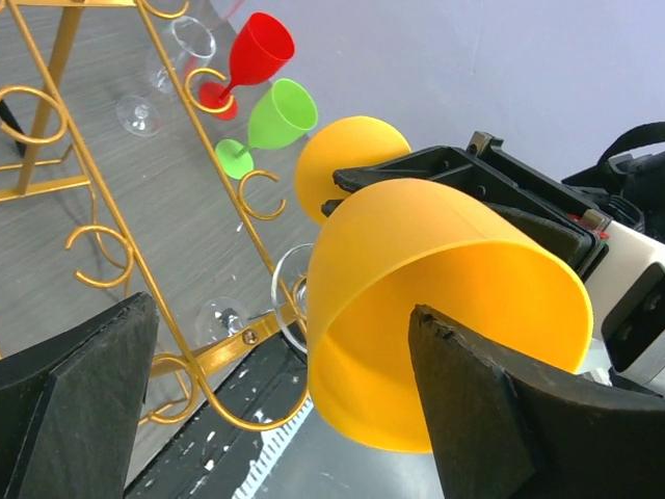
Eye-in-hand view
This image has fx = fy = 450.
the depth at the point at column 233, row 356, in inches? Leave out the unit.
9.7
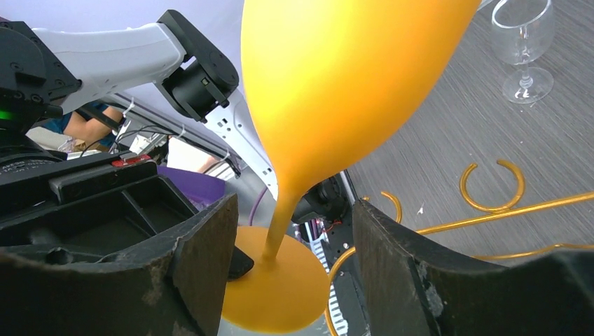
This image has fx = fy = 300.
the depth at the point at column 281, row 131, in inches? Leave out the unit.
4.4
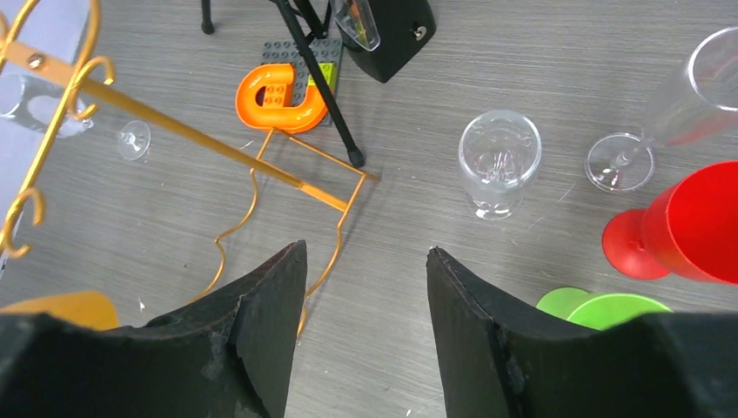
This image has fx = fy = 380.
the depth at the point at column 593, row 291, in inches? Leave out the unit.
15.9
